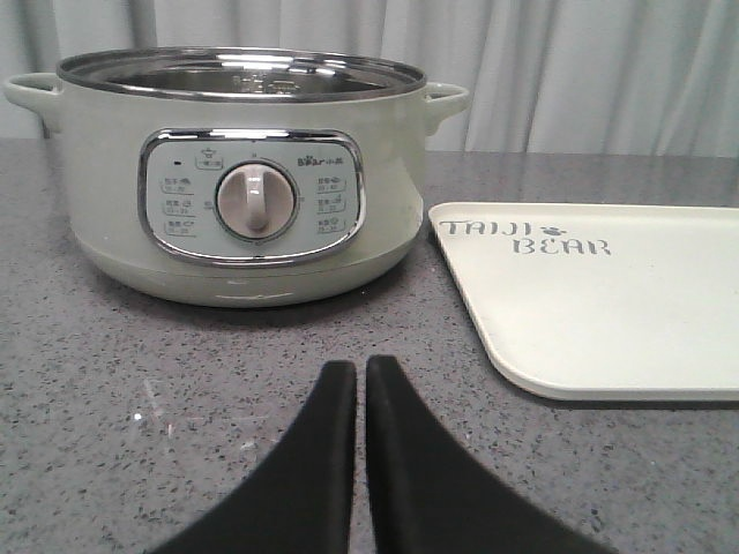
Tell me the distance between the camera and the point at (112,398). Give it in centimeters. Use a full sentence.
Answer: The estimated depth of the point at (112,398) from the camera is 28.1 centimeters.
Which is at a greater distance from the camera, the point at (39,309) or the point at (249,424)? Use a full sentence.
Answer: For the point at (39,309) versus the point at (249,424), the deeper object is the point at (39,309).
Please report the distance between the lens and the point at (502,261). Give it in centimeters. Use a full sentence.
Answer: In this image, the depth of the point at (502,261) is roughly 43.5 centimeters.
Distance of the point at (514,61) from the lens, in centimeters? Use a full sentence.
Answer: The estimated depth of the point at (514,61) from the camera is 72.4 centimeters.
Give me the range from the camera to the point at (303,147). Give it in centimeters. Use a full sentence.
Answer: The distance between the lens and the point at (303,147) is 29.5 centimeters.
